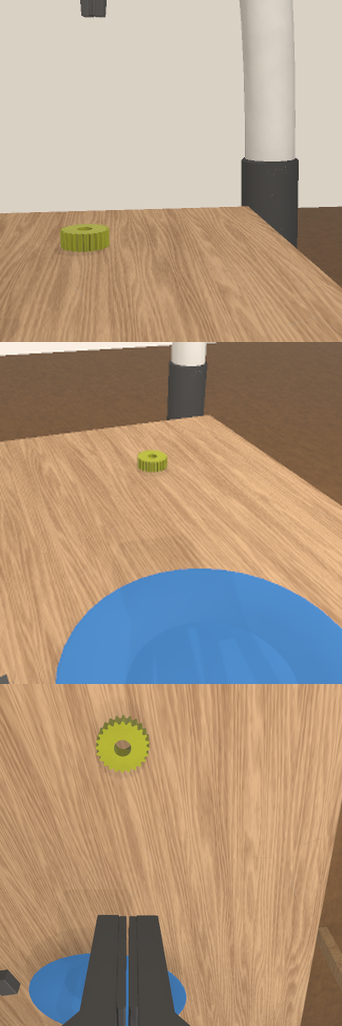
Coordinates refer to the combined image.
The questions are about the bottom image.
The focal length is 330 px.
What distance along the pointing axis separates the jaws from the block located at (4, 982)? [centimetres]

18.6 cm

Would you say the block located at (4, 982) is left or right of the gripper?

left

